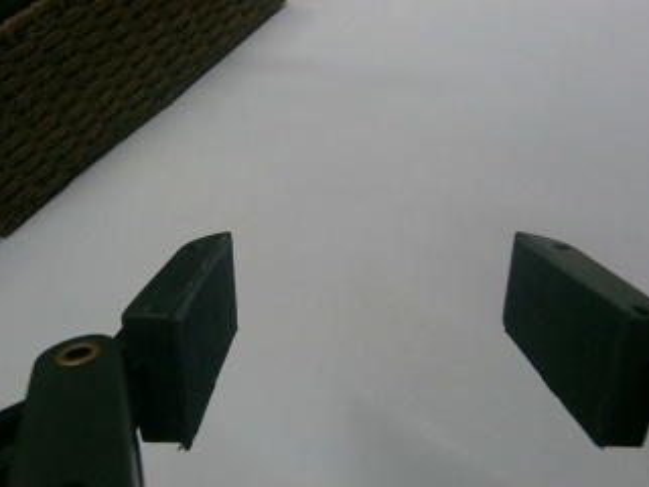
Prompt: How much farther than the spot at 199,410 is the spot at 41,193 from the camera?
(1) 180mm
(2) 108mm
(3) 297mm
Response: (3) 297mm

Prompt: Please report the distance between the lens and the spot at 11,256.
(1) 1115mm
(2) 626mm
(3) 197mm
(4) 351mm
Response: (4) 351mm

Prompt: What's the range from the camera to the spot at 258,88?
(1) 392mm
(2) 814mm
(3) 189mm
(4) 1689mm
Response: (1) 392mm

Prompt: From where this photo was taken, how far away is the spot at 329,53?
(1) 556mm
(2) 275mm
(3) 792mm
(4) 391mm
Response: (4) 391mm

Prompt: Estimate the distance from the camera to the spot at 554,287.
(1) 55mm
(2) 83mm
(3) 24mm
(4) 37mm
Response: (2) 83mm

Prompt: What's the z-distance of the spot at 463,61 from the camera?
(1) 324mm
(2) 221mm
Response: (1) 324mm

